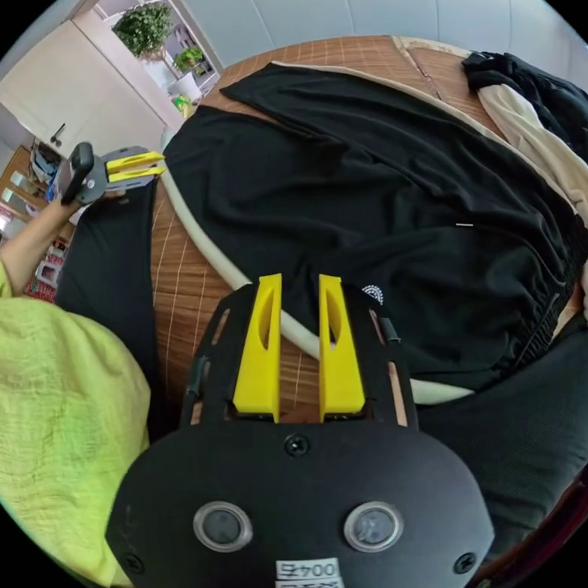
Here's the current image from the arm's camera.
- Give me the direct distance from point x=439, y=157 to point x=183, y=320. Use centimeters. Roughly is fine.
- 48cm.
- Tell me if point x=221, y=224 is nearer to the camera than 10cm. Return a boolean.
- False
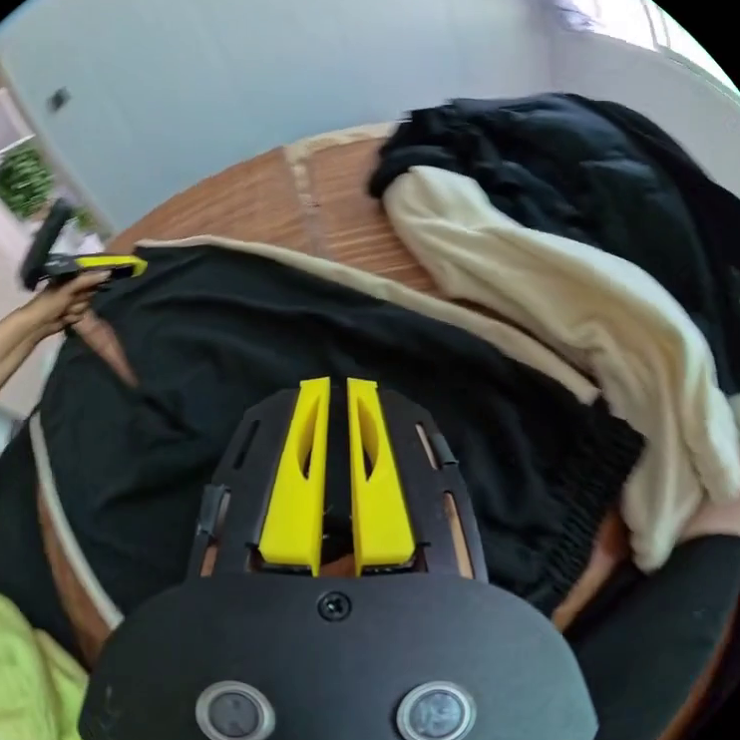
- Give me the direct distance from point x=450, y=542 to point x=216, y=615. Use centimeters. Roughly is fine.
- 6cm.
- Tell me if point x=287, y=332 is nearer to the camera than 10cm. Return a boolean.
- False
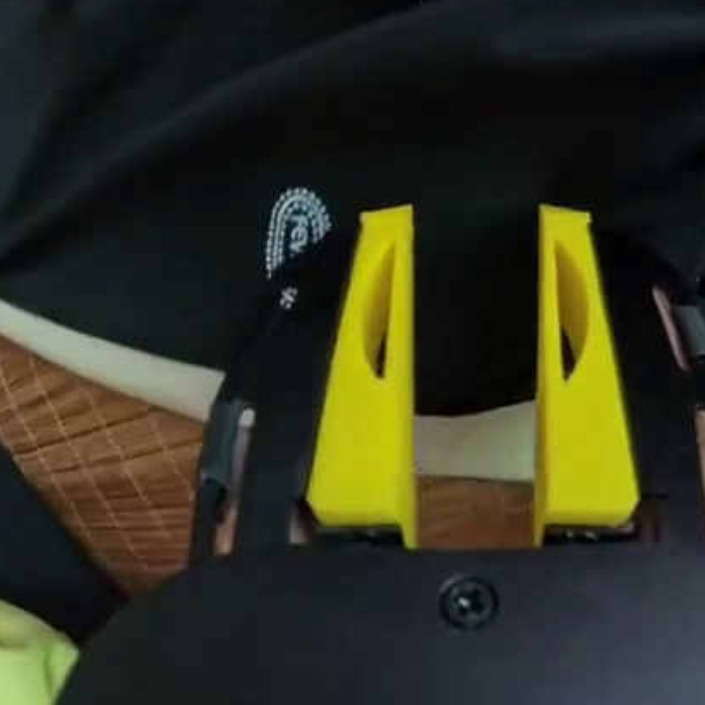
- Give me the direct distance from point x=230, y=584 to point x=254, y=541. Use centimeters. Roughly is fine.
- 1cm.
- Tell me if point x=342, y=409 is nearer to the camera than 4cm. Return a boolean.
- False
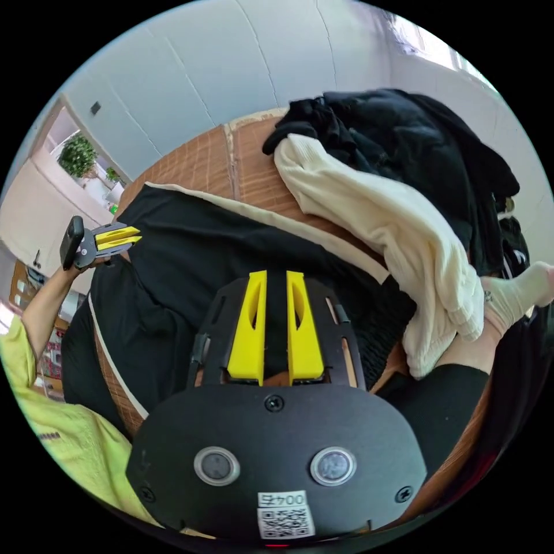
- Give me the direct distance from point x=295, y=144 to point x=358, y=304. Use centimeters. Roughly is fine.
- 32cm.
- Tell me if point x=332, y=143 is nearer to the camera than 18cm. Return a boolean.
- False
